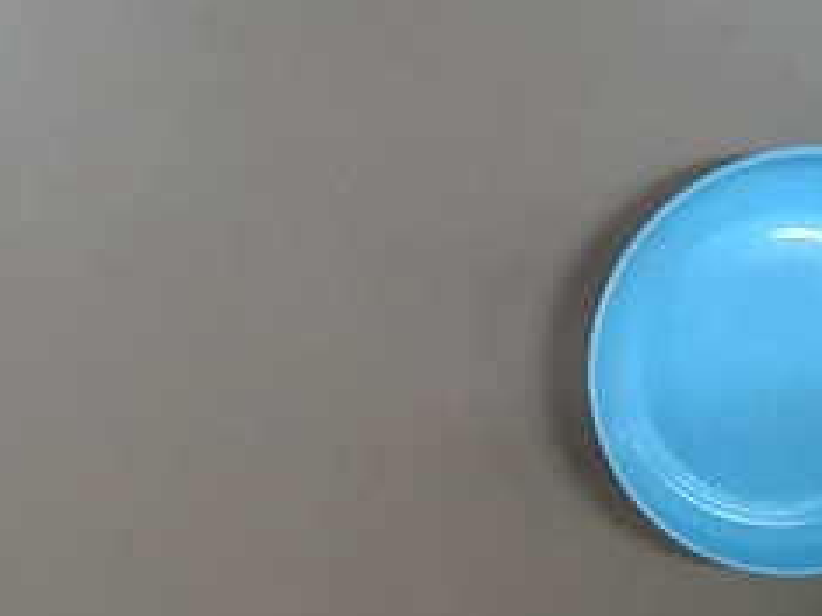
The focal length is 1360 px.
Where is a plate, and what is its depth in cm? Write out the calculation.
Position in the image: (809, 327)
Edges: (806, 148), (806, 572)
Size in pixels = 572 - 148 = 424 px
Real size: about 19.5 cm
Depth = focal length * real size / size in pixels = 1360 * 19.5 / 424 = 62.5 cm
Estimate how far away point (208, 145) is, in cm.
62.8
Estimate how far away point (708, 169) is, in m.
0.625
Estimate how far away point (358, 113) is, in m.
0.625
